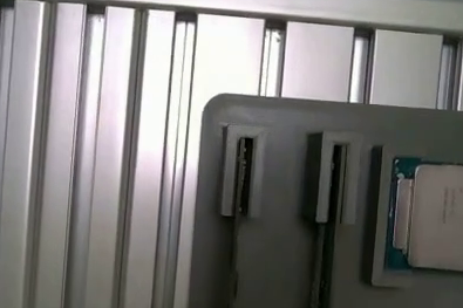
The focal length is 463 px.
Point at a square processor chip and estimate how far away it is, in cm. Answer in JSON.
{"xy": [455, 217], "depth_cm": 18.2}
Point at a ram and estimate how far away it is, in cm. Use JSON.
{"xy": [234, 283], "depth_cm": 19.0}
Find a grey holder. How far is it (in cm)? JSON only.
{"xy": [284, 133], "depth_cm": 19.4}
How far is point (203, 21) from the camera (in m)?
0.201
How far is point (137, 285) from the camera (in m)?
0.203
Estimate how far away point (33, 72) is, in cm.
20.1
